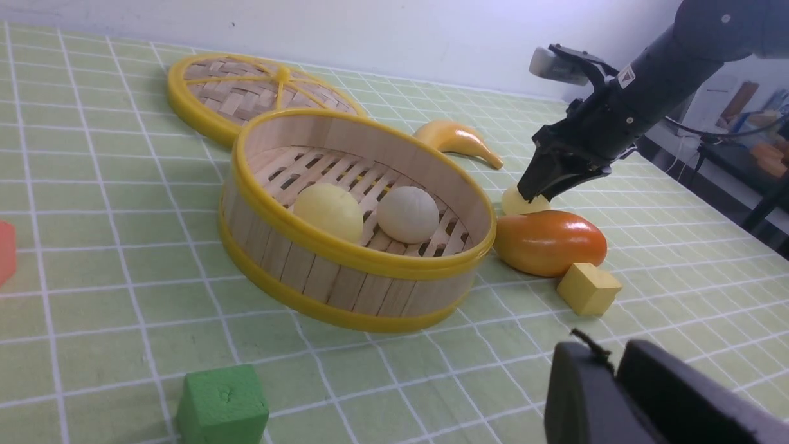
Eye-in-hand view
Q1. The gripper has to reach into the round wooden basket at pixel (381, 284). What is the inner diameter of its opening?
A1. 21 centimetres

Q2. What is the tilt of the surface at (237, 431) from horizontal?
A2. 85°

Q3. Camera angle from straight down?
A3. 60°

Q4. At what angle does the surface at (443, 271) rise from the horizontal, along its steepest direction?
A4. 84°

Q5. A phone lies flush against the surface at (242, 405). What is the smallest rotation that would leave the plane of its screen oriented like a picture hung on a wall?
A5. 89°

